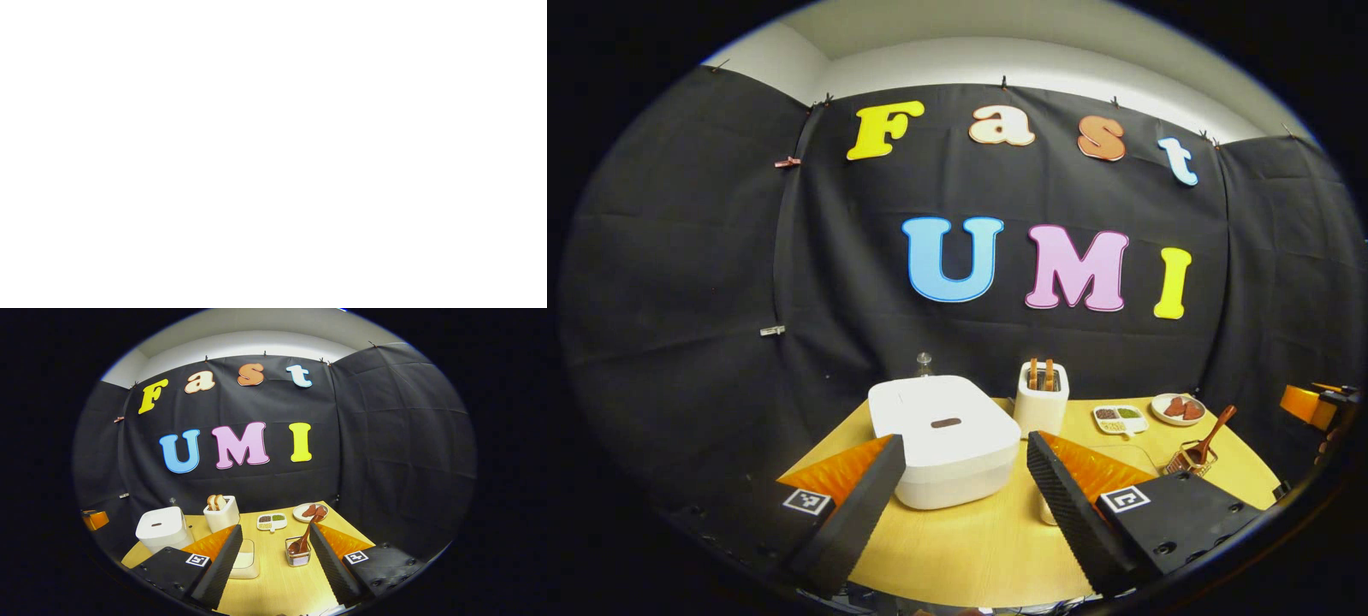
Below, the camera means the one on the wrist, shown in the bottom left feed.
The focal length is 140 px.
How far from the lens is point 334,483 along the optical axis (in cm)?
106.8

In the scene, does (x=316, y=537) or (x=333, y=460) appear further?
(x=333, y=460)

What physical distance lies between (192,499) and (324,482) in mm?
1002

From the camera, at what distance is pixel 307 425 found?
96.8 cm

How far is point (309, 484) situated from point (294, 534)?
1.742 feet

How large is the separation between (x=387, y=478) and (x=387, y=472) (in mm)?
39

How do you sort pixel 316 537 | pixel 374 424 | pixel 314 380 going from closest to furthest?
pixel 316 537 → pixel 374 424 → pixel 314 380

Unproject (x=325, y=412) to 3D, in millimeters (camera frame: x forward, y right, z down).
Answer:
(993, 421, -491)

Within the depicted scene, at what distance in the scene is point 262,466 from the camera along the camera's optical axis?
912mm

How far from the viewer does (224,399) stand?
78.8 cm

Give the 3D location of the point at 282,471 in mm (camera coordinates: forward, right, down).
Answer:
(952, 60, 49)

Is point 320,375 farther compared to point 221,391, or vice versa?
point 320,375

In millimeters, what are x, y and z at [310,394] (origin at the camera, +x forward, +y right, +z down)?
(960, 303, -660)

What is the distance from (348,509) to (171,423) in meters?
1.55

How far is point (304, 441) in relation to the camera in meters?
0.97

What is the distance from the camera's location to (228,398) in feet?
2.60

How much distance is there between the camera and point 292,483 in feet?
3.21

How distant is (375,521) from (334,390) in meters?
1.27

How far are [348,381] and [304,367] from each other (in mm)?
433

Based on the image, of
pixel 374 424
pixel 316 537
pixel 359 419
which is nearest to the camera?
pixel 316 537

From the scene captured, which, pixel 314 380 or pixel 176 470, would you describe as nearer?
pixel 176 470

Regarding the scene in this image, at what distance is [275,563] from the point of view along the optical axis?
14.63 inches

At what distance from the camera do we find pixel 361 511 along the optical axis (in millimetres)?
851
